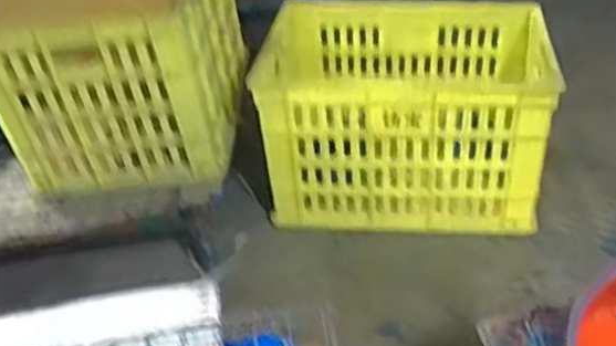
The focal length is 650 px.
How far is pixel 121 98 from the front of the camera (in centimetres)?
107.1

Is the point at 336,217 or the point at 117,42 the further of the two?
the point at 336,217

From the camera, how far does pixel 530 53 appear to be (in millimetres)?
1225

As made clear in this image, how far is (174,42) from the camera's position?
3.305 feet

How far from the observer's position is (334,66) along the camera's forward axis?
142.1 centimetres

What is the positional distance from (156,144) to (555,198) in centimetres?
73.1

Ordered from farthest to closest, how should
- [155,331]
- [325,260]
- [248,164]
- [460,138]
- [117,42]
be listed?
[248,164]
[325,260]
[460,138]
[117,42]
[155,331]

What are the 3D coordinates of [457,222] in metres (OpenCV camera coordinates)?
(0.283, 0.094, 1.216)

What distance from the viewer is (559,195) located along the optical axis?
3.930 feet

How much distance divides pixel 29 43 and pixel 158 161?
27.0 centimetres

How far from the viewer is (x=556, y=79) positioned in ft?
3.555

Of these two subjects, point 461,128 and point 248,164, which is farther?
point 248,164

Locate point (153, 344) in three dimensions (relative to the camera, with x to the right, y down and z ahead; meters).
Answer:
(-0.158, 0.176, 0.677)

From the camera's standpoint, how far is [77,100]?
107.1 cm

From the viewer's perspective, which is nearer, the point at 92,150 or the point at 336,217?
the point at 92,150

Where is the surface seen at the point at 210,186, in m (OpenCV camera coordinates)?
(-0.169, 0.023, 1.155)

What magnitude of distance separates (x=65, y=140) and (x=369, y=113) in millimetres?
510

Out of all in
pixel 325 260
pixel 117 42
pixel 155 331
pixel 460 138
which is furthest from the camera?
pixel 325 260

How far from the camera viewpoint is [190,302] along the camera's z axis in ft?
2.388

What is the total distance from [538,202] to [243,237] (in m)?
0.551

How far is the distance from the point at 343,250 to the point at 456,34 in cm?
49.9

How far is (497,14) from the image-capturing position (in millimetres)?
1274

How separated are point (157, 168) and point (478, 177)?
0.564 m
